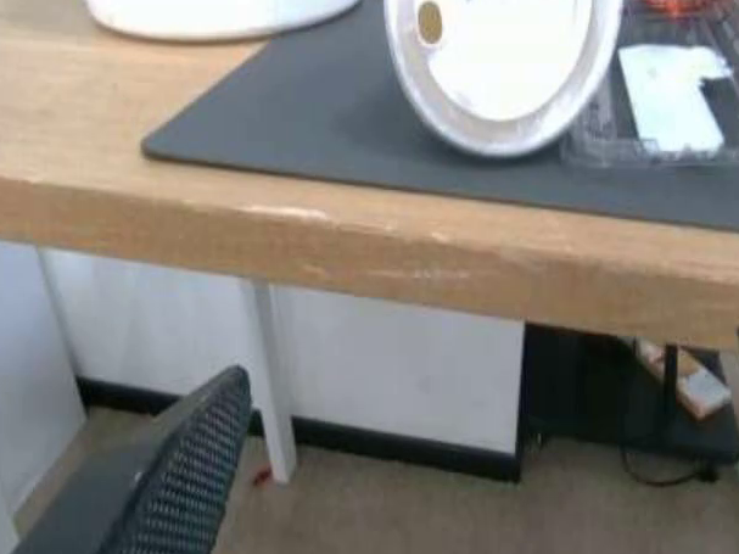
How far off is point (149,85) from point (661,300), in mm?
Answer: about 273 millimetres
Judging by depth only, is point (31,31) nearer to the viewer than point (664,498)? Return a boolean.
Answer: true
Would you say point (149,85) or point (54,399) is farther from the camera?
Answer: point (54,399)
What's farther from the viewpoint: point (661,300) or point (726,9)?
Answer: point (726,9)
If I'm looking through this camera, how far away is point (393,157), in mm?
Answer: about 250 millimetres
Not the pixel distance, the real one: how far is point (31,31) from point (664,498), in mm?
Answer: about 1062 millimetres
